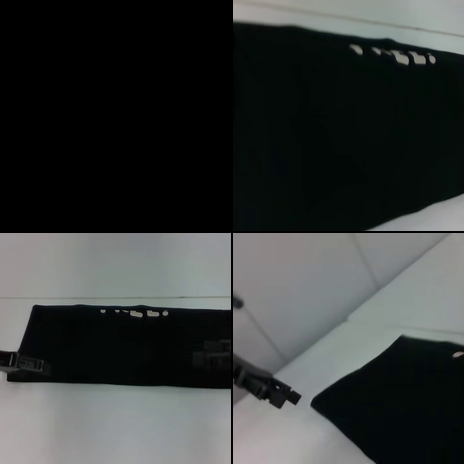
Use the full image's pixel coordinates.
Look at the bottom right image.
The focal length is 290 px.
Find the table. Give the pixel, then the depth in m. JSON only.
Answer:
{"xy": [449, 290], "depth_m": 0.697}

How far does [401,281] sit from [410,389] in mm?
554

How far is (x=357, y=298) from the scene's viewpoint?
3.184 ft

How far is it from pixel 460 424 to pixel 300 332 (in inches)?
24.64

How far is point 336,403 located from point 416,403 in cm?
16.2

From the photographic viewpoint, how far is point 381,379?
53.3 centimetres

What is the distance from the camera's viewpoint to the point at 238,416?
0.717 meters

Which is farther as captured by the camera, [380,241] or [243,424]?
[380,241]

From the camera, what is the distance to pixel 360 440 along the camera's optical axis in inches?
16.96

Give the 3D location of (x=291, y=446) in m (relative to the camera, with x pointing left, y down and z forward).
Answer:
(0.098, 0.168, 0.509)

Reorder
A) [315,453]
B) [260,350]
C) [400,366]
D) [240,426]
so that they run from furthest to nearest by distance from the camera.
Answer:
[260,350] → [240,426] → [400,366] → [315,453]

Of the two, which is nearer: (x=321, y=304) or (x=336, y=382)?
(x=336, y=382)

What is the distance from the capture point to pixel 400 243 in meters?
1.000

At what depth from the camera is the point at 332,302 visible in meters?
0.931

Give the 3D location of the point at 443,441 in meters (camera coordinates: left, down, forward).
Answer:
(-0.117, 0.114, 0.360)

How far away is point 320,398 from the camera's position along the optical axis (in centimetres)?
58.5

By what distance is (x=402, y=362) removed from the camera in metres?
0.545

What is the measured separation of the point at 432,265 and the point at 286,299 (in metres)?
0.461

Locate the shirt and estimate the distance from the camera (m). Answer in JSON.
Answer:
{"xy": [430, 406], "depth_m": 0.416}
